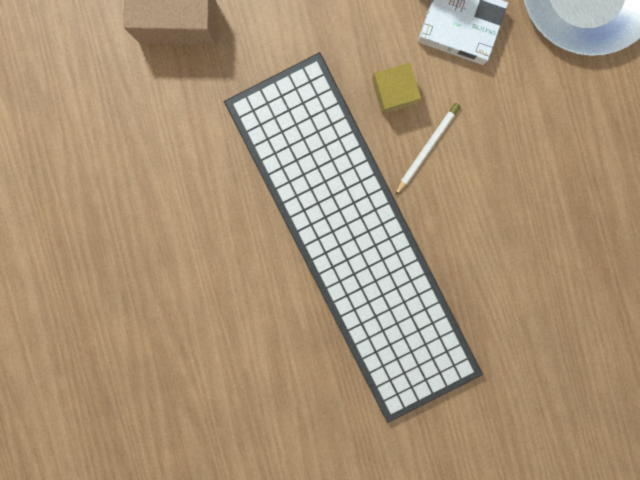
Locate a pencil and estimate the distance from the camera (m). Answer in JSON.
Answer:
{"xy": [428, 146], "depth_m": 0.931}

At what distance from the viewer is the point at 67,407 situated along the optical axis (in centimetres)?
94.5

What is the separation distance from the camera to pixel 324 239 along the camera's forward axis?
924mm

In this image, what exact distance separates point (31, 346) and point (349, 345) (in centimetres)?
38.7

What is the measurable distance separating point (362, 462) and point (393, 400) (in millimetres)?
89

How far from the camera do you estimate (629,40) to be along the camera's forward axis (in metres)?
0.915

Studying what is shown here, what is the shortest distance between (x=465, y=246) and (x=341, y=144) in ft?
0.639

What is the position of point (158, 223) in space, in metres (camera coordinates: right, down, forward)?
(-0.196, -0.020, 0.940)

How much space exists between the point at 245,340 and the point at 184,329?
0.075 metres

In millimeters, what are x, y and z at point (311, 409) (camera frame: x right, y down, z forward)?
(-10, 207, 945)

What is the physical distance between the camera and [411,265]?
925 millimetres

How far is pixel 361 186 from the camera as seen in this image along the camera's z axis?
923 mm

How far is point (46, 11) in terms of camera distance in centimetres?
93.5

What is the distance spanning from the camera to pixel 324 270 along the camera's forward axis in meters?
0.928

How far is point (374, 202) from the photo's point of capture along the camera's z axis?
92.3 centimetres

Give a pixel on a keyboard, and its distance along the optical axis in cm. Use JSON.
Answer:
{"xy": [353, 237], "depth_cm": 92.7}
